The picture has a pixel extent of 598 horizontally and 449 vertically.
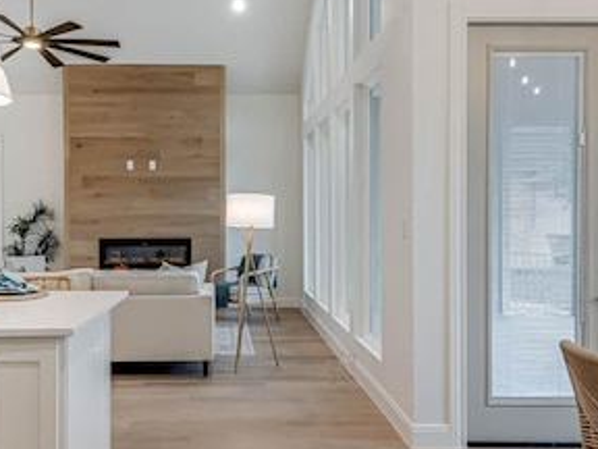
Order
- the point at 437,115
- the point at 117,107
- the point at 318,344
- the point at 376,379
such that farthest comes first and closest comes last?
the point at 117,107
the point at 318,344
the point at 376,379
the point at 437,115

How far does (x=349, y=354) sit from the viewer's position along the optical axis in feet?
17.2

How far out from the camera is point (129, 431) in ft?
12.1

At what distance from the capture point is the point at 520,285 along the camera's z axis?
3.65m

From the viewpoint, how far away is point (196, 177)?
8.21 m

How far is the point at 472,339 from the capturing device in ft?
11.8

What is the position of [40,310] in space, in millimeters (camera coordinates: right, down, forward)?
(-1070, 354, 2459)

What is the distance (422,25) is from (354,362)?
2.70 meters

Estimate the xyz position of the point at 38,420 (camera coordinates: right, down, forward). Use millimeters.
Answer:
(-943, 705, 2156)

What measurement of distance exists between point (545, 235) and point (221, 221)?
522 cm

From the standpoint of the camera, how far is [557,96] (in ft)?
11.9

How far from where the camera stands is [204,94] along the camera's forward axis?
8.24 meters

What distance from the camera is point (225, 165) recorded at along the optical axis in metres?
8.37

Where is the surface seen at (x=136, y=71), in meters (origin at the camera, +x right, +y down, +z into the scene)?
(-2.22, -2.06, 8.10)

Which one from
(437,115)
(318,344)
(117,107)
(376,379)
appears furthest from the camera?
(117,107)

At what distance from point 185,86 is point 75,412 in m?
6.42

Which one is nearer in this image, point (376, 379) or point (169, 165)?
point (376, 379)

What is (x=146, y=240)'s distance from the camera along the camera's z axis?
8116 millimetres

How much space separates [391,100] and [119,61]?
210 inches

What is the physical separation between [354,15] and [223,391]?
3.25m

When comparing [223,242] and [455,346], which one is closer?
[455,346]

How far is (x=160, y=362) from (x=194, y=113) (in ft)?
13.4

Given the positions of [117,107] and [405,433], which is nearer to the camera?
[405,433]
